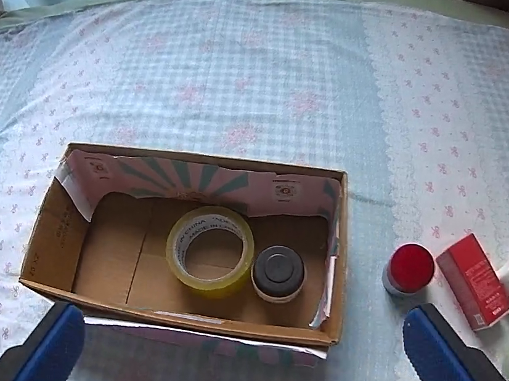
Of the cardboard box at (112, 204) and the tape roll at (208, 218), which object has the smaller physical size? -> tape roll
answer left or right: which way must the cardboard box at (112, 204) move to be horizontally centred in the image? -> right
is the tape roll left or right of the cardboard box at (112, 204) in this picture? -> right
